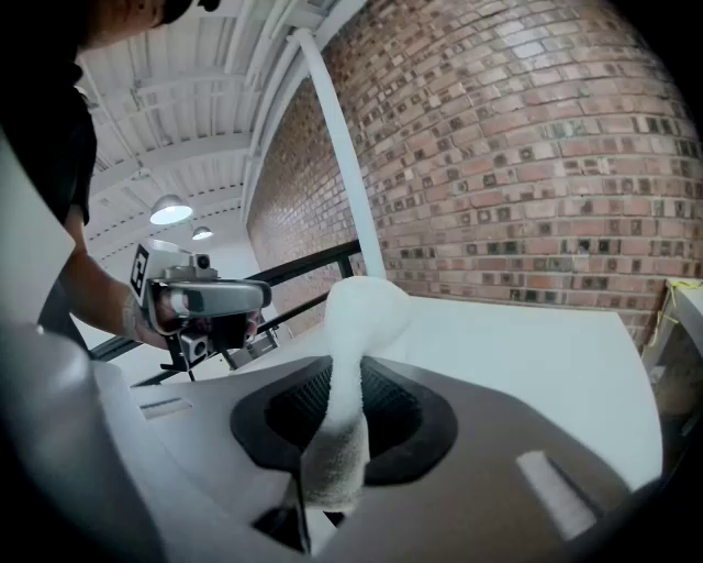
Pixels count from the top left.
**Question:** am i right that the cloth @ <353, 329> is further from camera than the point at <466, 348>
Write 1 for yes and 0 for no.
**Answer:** 0

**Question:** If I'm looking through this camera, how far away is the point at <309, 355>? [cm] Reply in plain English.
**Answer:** In camera coordinates, the point at <309, 355> has a depth of 38.9 cm.

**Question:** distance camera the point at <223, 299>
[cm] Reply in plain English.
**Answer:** In camera coordinates, the point at <223, 299> has a depth of 11.4 cm.

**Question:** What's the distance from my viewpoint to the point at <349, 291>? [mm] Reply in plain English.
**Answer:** Seen from the camera, the point at <349, 291> lies at a depth of 122 mm.

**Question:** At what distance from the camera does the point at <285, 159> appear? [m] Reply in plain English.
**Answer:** In camera coordinates, the point at <285, 159> has a depth of 1.451 m.

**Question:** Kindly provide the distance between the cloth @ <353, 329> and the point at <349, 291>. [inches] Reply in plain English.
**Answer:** Going straight from the cloth @ <353, 329> to the point at <349, 291> covers 1.1 in.

